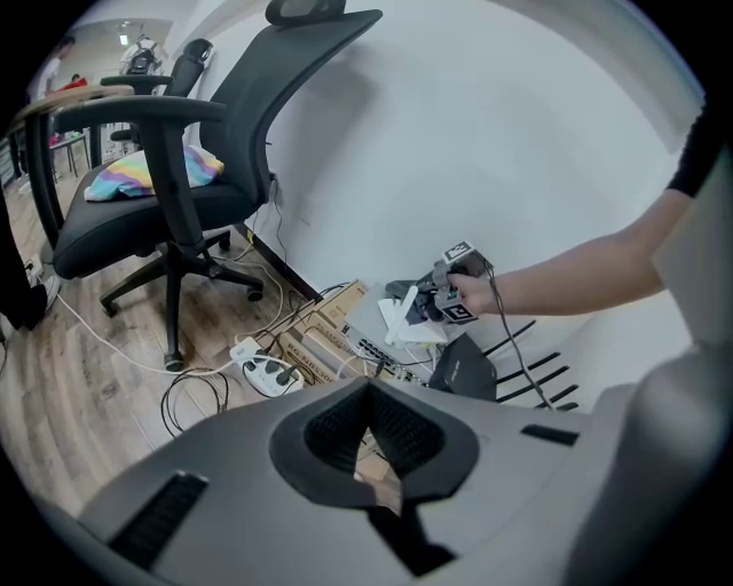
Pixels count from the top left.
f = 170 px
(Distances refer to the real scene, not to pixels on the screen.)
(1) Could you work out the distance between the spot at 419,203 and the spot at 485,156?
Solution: It comes to 20.7 cm.
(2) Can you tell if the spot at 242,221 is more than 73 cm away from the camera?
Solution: nope
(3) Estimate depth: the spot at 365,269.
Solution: The camera is 60.1 cm from the spot at 365,269.
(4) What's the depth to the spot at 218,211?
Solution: About 30.6 cm.
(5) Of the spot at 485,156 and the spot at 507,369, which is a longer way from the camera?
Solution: The more distant is the spot at 507,369.
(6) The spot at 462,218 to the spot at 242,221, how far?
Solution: About 58.6 cm.
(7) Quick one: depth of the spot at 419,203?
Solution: It's roughly 43.0 cm from the lens.
